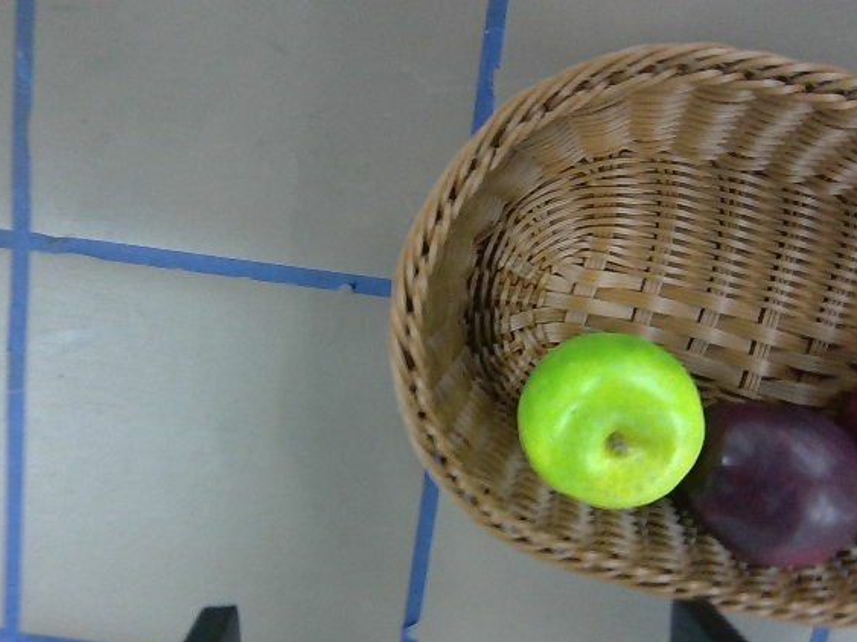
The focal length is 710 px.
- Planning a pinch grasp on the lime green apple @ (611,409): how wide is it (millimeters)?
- approximately 82 mm
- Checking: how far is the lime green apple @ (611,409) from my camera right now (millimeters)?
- approximately 312 mm
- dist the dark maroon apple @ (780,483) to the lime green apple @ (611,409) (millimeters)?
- approximately 85 mm
